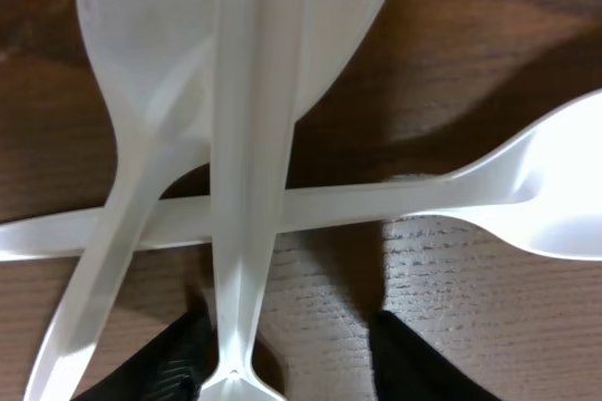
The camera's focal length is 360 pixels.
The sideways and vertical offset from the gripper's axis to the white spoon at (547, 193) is 0.050 meters right and 0.044 meters up.
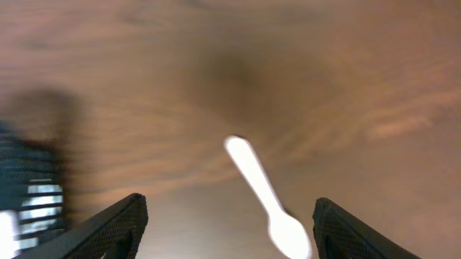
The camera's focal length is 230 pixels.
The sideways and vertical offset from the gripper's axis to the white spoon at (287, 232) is 0.069 meters right and 0.158 meters down.
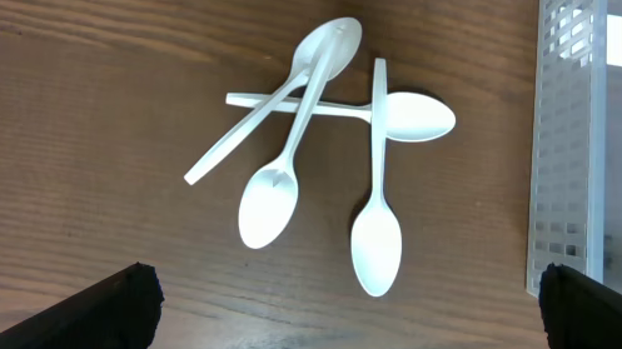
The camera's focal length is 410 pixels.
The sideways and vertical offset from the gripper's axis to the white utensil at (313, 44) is 0.023 meters left and 0.005 meters up.
